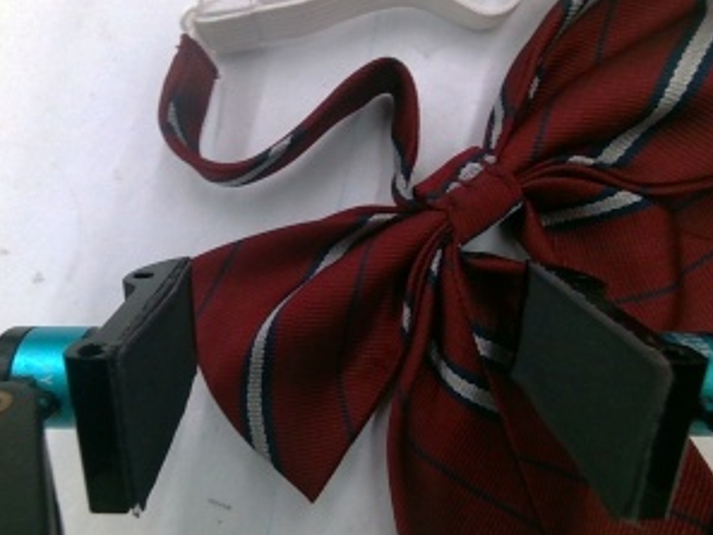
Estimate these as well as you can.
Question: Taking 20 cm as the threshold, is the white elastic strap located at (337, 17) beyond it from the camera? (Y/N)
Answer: N

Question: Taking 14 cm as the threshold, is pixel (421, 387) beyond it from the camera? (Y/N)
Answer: N

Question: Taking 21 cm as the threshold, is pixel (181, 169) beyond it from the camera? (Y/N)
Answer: N

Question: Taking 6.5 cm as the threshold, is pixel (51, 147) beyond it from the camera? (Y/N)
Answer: Y

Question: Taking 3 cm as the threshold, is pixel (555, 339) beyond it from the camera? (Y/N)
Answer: Y

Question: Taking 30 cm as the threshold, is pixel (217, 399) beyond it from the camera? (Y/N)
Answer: N

